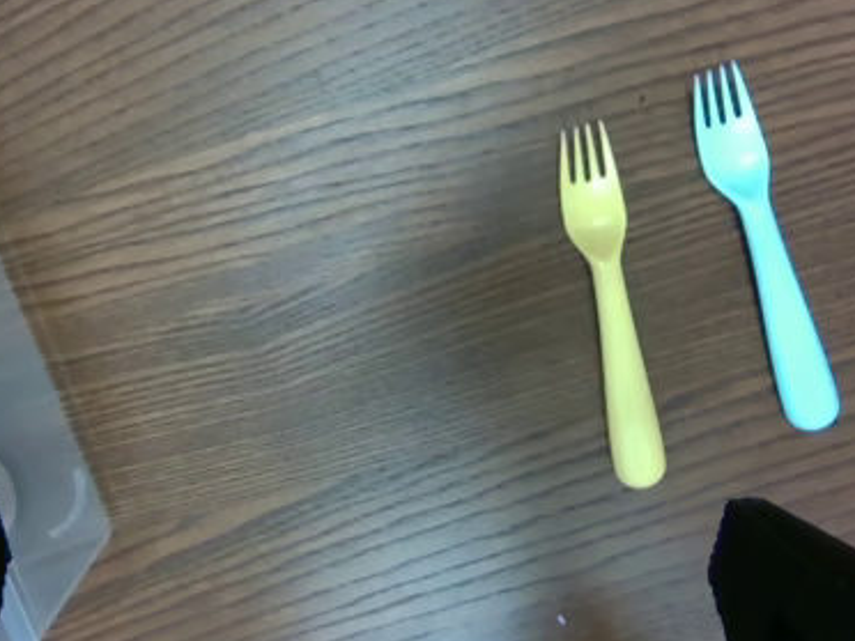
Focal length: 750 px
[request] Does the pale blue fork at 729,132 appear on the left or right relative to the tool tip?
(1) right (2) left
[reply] 1
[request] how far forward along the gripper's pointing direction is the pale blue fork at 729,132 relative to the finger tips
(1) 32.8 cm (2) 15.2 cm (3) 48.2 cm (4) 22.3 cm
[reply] 4
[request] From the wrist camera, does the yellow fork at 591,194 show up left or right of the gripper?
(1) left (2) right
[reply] 2
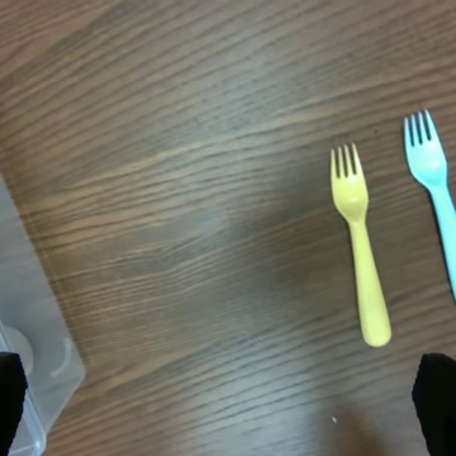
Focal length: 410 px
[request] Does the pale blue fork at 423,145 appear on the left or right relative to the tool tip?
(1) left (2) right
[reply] 2
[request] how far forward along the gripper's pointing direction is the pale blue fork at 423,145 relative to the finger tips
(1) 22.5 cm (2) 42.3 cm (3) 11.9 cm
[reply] 1
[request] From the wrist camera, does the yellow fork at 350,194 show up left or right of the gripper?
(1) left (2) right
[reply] 2
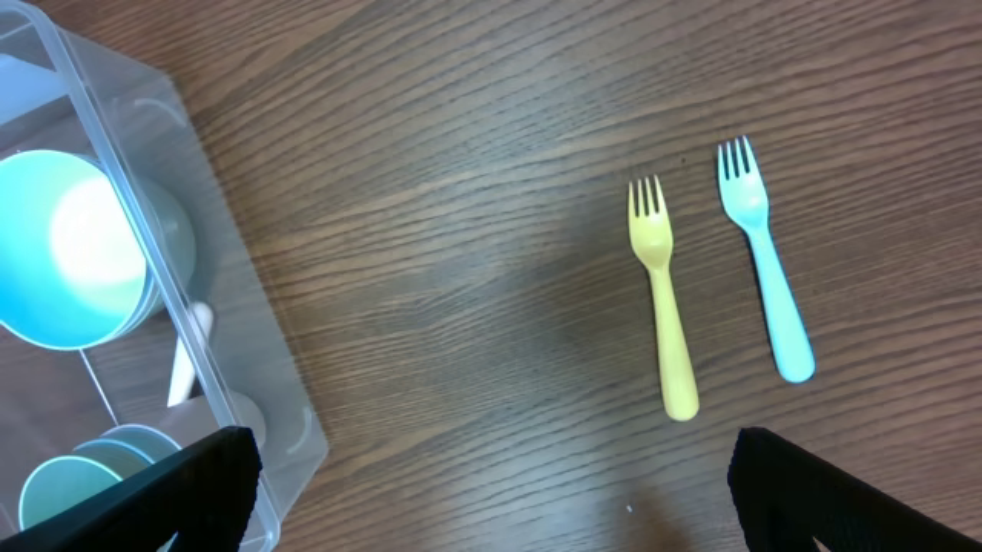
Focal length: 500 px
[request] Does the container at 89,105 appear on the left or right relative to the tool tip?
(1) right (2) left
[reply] 2
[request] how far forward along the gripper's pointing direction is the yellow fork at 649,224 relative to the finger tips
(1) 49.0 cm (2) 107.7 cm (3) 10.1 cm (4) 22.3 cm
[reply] 4
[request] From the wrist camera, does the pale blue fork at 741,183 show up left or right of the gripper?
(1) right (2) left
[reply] 1
